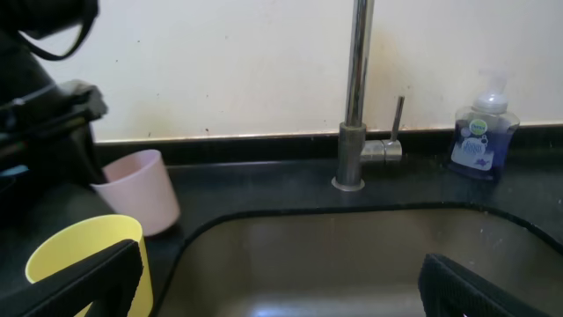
In this photo, the way the pink cup at (137,191) must go, left or right, to reach the blue soap bottle at (481,137) is right.
Considering only the image's vertical axis, the way the pink cup at (137,191) lies from the faucet at (355,97) is down.
With respect to the pink cup at (137,191), the faucet at (355,97) is positioned to the right in the frame.
Sliding the blue soap bottle at (481,137) over to the pink cup at (137,191) would move it in the image in this vertical direction: down.
